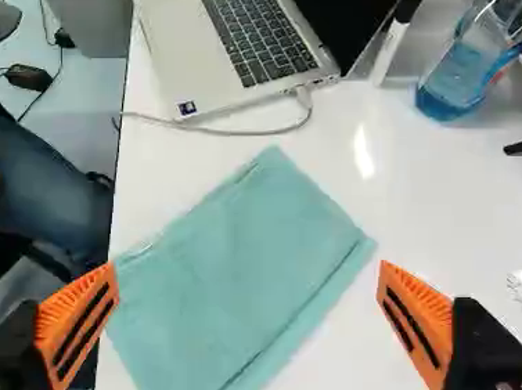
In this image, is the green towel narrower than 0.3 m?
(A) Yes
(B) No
A
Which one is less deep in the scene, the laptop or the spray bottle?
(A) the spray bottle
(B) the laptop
A
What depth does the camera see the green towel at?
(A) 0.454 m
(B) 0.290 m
B
